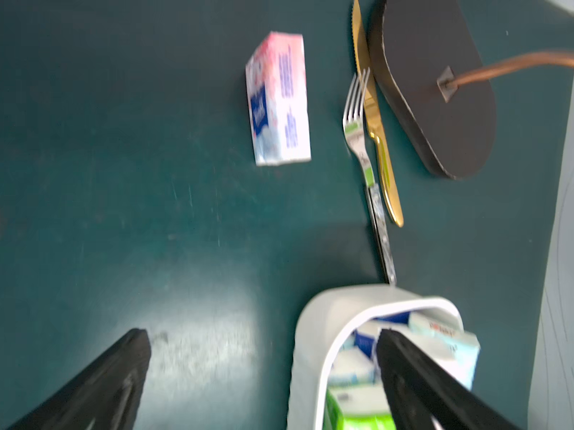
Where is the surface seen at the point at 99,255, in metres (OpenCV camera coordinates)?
(-0.133, 0.027, 0.159)

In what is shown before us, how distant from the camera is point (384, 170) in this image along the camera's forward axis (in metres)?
0.261

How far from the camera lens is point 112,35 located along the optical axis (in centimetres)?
14.8

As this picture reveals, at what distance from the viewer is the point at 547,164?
410mm

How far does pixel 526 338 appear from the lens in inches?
17.56

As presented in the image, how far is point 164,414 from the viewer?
0.192 metres

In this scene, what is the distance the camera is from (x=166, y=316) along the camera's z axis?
7.25 inches

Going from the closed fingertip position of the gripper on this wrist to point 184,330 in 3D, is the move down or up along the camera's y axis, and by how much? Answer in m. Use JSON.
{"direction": "down", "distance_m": 0.040}

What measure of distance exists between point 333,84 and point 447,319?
23.0 cm

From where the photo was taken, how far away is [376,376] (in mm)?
201

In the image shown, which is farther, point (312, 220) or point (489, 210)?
point (489, 210)

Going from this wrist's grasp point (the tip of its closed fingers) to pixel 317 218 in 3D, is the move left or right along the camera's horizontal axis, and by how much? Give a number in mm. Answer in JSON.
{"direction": "right", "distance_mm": 37}

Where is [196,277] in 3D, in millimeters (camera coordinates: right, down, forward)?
(-74, 47, 191)

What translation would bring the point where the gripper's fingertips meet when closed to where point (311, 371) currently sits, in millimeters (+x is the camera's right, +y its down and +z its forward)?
(27, 65, 96)

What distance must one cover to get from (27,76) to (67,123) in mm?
31

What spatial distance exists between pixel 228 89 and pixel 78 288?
0.175 m

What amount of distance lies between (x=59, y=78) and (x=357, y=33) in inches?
9.49

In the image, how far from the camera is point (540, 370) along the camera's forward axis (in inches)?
18.58

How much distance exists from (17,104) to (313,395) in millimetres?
271

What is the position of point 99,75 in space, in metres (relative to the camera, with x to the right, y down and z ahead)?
(-0.125, -0.087, 0.147)

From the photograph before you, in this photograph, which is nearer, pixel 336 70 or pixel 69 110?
pixel 69 110

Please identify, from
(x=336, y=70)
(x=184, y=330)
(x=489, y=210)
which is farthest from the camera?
(x=489, y=210)

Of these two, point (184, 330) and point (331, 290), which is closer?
point (184, 330)

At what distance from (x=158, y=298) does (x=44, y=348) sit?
0.075m

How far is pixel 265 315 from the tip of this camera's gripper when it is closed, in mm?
134

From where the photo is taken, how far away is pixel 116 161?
15.7 centimetres

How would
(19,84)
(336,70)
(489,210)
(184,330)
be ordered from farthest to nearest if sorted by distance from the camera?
(489,210) → (336,70) → (184,330) → (19,84)
